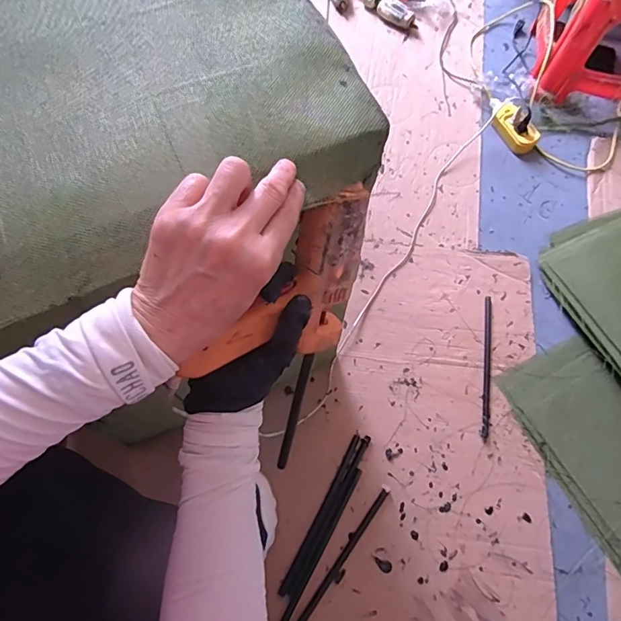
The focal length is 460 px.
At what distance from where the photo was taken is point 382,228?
0.959 m

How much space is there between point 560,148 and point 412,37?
47.4 centimetres

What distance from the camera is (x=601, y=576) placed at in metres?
0.722

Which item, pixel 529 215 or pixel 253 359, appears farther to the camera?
pixel 529 215

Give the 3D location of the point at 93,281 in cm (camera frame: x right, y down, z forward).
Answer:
(-13.8, -1.8, 29.2)

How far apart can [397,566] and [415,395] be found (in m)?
0.275

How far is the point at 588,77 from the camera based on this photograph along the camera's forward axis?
1025mm

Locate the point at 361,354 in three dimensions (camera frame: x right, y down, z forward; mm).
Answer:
(94, 82, 856)

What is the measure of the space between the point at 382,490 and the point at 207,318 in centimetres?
59.4

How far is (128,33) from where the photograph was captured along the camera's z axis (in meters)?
0.373

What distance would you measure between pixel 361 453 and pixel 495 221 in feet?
1.855

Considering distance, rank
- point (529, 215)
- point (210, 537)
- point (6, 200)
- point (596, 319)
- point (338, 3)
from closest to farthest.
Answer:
point (6, 200)
point (210, 537)
point (596, 319)
point (529, 215)
point (338, 3)

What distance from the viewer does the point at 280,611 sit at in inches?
27.34

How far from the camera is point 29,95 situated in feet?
1.143

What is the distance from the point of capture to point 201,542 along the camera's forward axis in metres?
0.371

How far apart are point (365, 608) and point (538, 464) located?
0.367 m

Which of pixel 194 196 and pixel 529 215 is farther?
pixel 529 215

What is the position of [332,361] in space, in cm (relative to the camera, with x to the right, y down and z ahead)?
(4.0, 9.3, 83.3)

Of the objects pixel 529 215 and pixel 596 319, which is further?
pixel 529 215

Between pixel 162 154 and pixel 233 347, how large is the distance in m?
0.152

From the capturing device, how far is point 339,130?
332 mm

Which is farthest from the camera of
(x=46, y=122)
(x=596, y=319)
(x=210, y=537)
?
(x=596, y=319)

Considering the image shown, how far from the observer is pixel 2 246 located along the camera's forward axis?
290 millimetres
